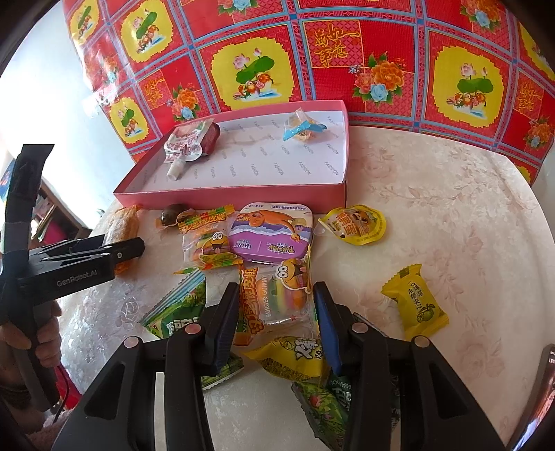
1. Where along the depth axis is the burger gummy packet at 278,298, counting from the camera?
0.107m
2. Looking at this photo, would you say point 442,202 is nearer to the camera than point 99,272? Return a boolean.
false
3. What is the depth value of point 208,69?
0.225m
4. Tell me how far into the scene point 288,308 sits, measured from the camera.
0.105m
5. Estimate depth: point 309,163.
0.202m
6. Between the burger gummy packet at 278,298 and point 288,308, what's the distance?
0.008m
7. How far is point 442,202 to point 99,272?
0.276m
